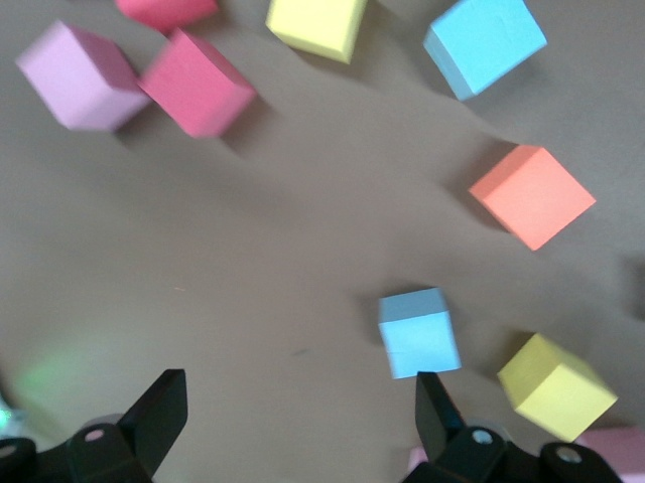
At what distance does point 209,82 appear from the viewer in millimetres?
320

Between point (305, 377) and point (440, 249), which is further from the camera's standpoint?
point (305, 377)

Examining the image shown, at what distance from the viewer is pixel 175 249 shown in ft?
1.42

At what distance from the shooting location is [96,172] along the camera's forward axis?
1.374 feet

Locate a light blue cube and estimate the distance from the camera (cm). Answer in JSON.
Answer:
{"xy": [419, 332], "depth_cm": 35.2}

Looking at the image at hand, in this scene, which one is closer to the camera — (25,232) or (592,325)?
(592,325)

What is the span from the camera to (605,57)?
32.9 centimetres

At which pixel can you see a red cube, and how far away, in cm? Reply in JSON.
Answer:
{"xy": [197, 83], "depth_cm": 32.1}

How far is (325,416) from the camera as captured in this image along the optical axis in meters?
0.47

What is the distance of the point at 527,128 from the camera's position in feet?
1.15

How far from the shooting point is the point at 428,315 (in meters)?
0.35

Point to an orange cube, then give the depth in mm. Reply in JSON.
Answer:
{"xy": [530, 196], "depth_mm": 309}

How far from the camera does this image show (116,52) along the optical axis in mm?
372

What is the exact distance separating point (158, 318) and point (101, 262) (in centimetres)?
9.2

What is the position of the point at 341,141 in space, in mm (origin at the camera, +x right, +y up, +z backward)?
(15, 101, -376)

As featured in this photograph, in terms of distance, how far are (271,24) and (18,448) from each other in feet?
0.99

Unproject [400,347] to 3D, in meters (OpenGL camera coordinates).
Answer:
(0.069, -0.094, -0.359)

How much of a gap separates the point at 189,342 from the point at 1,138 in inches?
11.99

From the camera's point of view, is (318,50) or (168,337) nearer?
(318,50)

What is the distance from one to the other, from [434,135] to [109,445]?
34.5cm
